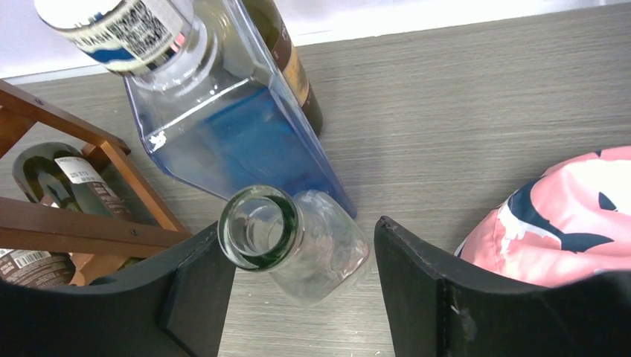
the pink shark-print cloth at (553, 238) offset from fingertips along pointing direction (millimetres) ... 41
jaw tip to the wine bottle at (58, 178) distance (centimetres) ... 35.7
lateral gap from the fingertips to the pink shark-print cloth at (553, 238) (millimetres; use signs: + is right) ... 188
